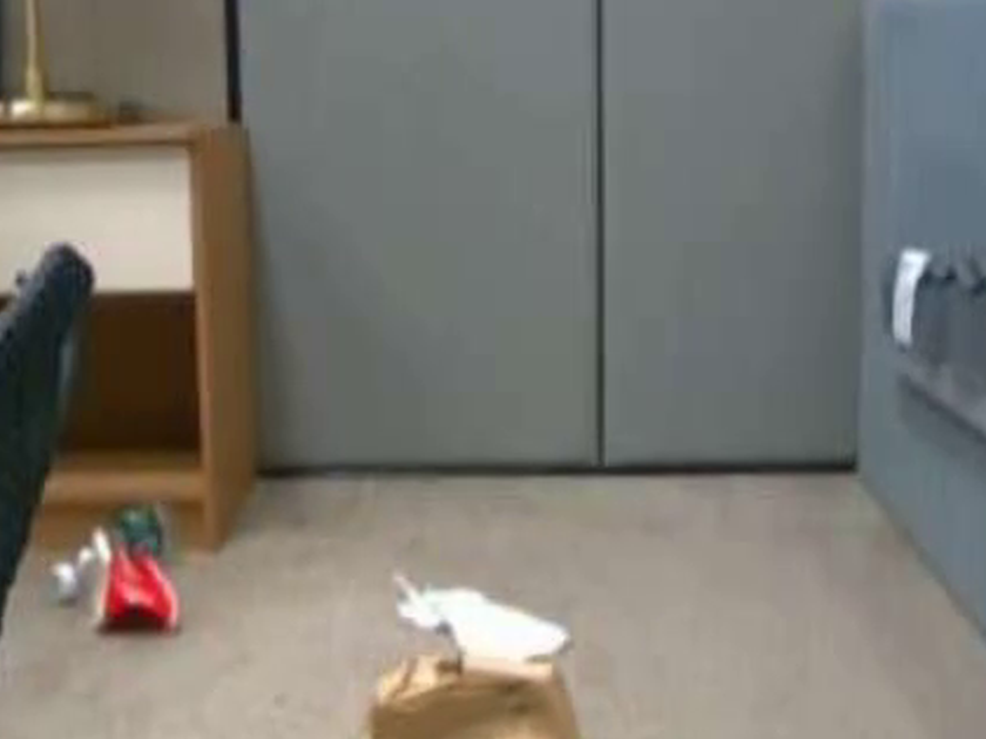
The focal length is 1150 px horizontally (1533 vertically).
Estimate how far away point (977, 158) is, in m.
1.538
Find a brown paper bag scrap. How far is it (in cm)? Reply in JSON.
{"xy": [444, 714], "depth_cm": 101.9}
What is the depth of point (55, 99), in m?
1.636
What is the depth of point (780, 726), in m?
1.056
